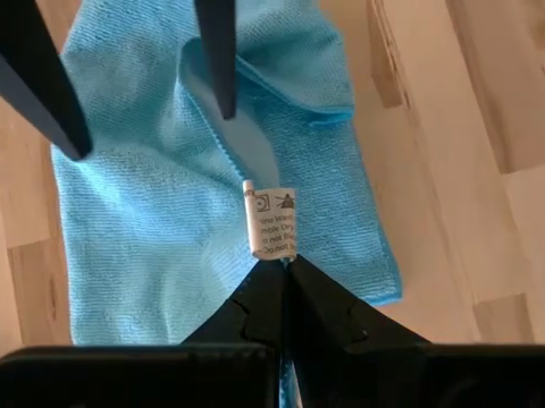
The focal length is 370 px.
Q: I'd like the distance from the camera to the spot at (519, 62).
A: 9.3 inches
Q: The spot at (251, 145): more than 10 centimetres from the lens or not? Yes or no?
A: yes
